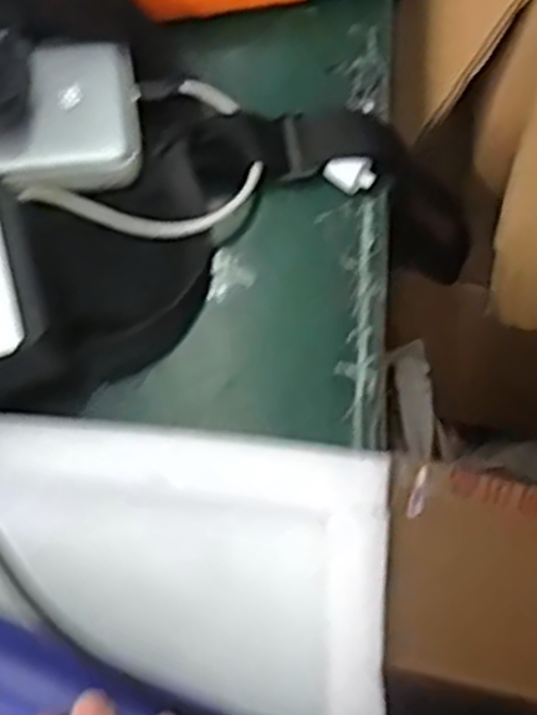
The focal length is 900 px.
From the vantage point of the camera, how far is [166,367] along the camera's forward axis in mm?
402

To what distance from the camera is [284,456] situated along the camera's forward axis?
13.27 inches

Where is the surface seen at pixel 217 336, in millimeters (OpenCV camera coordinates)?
(-23, -10, 409)

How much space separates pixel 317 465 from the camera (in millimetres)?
335

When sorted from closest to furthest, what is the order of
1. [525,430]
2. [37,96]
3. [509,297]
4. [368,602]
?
1. [368,602]
2. [37,96]
3. [509,297]
4. [525,430]

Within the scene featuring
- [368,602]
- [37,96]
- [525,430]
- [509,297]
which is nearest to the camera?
[368,602]

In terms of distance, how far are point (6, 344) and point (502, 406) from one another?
477 mm

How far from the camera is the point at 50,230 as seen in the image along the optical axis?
39.3 centimetres

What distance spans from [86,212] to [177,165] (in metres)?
0.045

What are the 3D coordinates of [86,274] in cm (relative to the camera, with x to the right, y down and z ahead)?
(-7.9, -3.6, 39.4)

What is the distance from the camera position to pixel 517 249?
432mm

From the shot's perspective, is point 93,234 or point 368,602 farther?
point 93,234

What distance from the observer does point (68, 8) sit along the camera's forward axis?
391mm

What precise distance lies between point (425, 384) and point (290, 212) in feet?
0.789

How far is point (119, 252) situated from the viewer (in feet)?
1.312

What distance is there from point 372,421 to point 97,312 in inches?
5.00

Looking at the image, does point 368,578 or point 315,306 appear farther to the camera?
point 315,306

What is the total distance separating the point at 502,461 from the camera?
736mm

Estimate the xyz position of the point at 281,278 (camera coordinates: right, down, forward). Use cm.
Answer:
(0.6, -3.6, 41.0)

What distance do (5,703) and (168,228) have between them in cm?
19.7

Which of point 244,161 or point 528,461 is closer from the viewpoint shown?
point 244,161

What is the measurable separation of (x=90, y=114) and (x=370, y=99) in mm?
132

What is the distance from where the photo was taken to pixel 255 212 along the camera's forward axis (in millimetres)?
410
